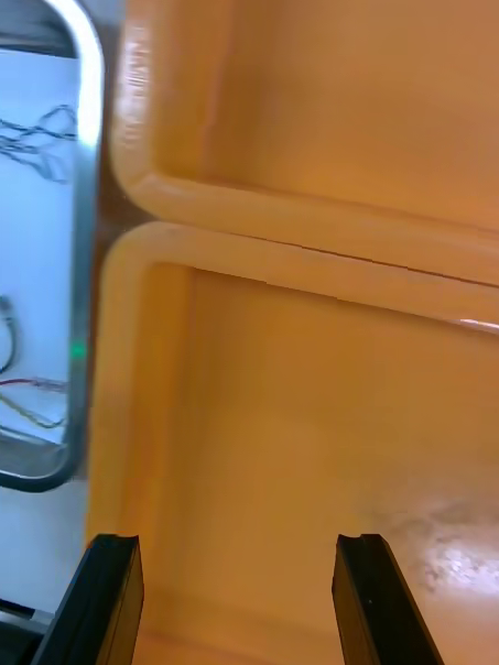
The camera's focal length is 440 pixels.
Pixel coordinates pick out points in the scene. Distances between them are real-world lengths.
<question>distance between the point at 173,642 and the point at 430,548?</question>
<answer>roughly 18.6cm</answer>
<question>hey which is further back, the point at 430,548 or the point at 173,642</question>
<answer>the point at 173,642</answer>
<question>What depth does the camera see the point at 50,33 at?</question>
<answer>roughly 20.1cm</answer>
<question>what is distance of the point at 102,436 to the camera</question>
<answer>roughly 18.9cm</answer>
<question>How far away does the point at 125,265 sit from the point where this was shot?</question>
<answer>roughly 16.6cm</answer>
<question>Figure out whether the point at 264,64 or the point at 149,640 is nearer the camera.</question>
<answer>the point at 264,64</answer>
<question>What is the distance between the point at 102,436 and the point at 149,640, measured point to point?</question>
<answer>roughly 19.7cm</answer>
